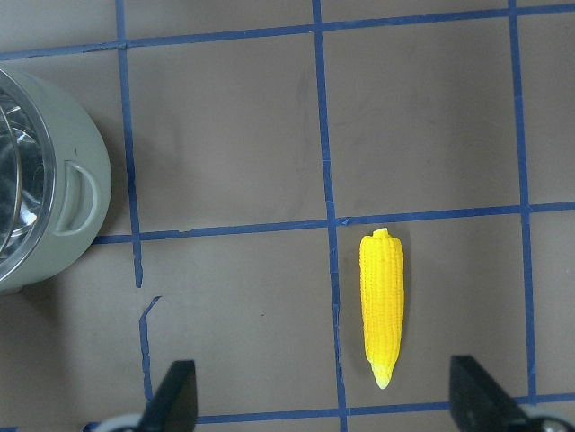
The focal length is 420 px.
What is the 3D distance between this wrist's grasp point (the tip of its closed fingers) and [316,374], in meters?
0.39

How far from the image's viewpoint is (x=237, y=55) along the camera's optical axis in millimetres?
508

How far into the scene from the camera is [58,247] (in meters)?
0.42

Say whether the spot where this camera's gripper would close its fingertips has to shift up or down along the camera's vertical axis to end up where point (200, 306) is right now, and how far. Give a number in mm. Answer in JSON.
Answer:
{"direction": "down", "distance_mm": 53}

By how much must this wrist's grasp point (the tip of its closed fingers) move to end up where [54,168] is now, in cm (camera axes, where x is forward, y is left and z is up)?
(22.4, 22.8, 10.3)

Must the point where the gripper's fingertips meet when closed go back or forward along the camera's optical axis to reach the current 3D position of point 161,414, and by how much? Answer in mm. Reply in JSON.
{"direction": "back", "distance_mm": 48}

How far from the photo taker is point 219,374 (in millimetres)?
523

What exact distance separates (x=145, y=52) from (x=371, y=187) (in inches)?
12.72

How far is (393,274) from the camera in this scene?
1.550ft

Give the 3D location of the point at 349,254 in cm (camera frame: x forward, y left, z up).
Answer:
(51.4, -7.4, -4.5)

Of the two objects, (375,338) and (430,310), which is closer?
(375,338)

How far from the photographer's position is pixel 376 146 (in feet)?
1.67

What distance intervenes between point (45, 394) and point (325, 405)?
1.171 ft

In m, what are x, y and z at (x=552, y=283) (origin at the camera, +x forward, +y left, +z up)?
(0.510, -0.324, -0.081)

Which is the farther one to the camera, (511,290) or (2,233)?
(511,290)

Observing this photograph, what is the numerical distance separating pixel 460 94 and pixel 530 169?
124 mm

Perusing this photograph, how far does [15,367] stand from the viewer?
0.53 metres

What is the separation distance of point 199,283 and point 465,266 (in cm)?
33.0

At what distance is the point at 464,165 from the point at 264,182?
24.4 centimetres

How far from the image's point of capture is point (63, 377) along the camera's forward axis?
0.53 meters

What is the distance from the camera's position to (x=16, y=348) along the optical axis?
1.733 ft

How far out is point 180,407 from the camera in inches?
4.95

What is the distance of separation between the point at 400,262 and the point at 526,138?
0.720 ft

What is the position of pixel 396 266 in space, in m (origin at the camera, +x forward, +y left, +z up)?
(0.475, -0.123, -0.056)
